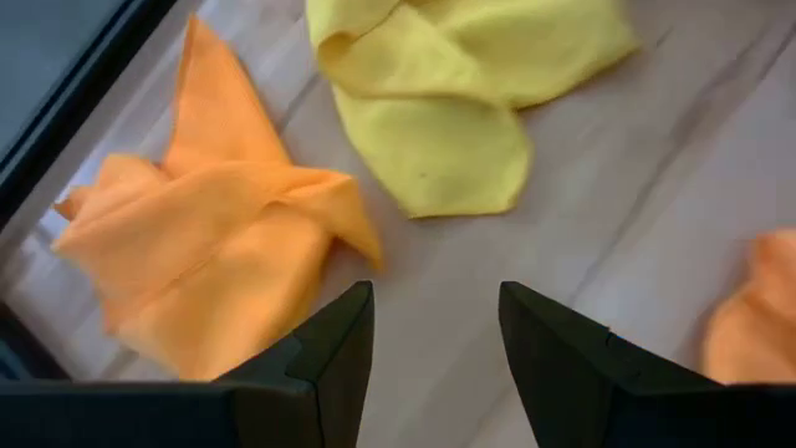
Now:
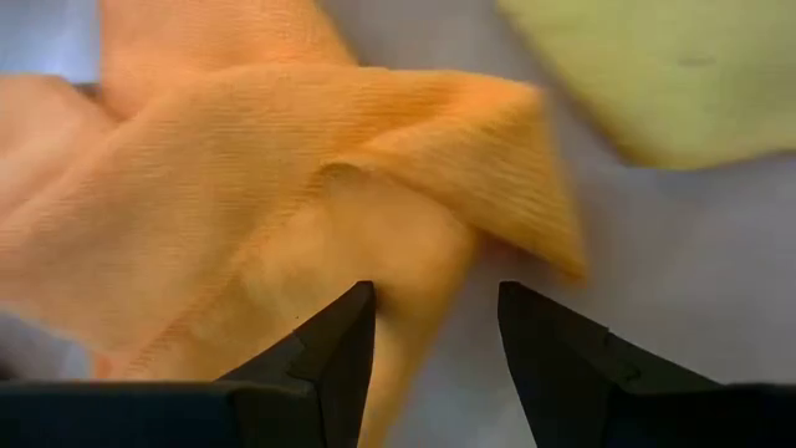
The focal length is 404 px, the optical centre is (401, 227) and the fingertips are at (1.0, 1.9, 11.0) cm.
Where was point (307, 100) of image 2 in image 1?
[264, 175]
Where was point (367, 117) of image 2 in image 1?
[290, 184]
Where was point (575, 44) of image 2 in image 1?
[380, 164]
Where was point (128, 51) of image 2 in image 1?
[182, 149]
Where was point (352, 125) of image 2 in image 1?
[283, 186]
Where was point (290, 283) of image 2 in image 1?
[242, 259]
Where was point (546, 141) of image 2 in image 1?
[357, 197]
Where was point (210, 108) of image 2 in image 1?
[221, 175]
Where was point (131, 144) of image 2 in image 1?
[175, 190]
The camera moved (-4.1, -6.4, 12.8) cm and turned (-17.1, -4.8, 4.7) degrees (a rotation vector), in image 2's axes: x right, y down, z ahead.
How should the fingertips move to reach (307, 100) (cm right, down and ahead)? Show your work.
Match in image 1: (264, 175)
Lens distortion: small
With the camera's turn undone = (264, 175) rotated by (17.1, 4.8, -4.7) degrees = (282, 58)
Disparity in y = 58 - 100 = -42 px
Pixels from centre = 58 - 227 = -169 px
Depth = (focal length × move down - pixels from centre × move ahead) / disparity = (404 × (-6.4) - (-169) × 12.8) / (-42) = (-2585.6 - (-2163.2)) / (-42) = -422.4 / (-42) = 10.1 cm
Right of the camera = (x - centre x) × depth / focal length = (307 - 401) × 10.1 / 404 = -2.4 cm
Down from the camera = (y - centre y) × depth / focal length = (100 - 227) × 10.1 / 404 = -3.2 cm
From the fingertips = (right, down, depth) - fingertips = (-2.4, -3.2, 10.1) - (1.0, 1.9, 11.0) = (-3.4, -5.1, -0.9) cm
Is that point where the fingertips would close? no
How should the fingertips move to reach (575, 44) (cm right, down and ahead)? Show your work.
Match in image 1: (380, 164)
Lens distortion: small
With the camera's turn undone = (380, 164) rotated by (17.1, 4.8, -4.7) degrees = (403, 31)
Disparity in x = 403 - 575 = -172 px
Pixels from centre = 403 - 401 = 2 px
Depth = (focal length × move right - pixels from centre × move ahead) / disparity = (404 × (-4.1) - 2 × 12.8) / (-172) = (-1656.4 - 25.6) / (-172) = -1682 / (-172) = 9.8 cm
Right of the camera = (x - centre x) × depth / focal length = (575 - 401) × 9.8 / 404 = 4.2 cm
Down from the camera = (y - centre y) × depth / focal length = (44 - 227) × 9.8 / 404 = -4.4 cm
From the fingertips = (right, down, depth) - fingertips = (4.2, -4.4, 9.8) - (1.0, 1.9, 11.0) = (3.2, -6.3, -1.2) cm
Is that point where the fingertips would close? no
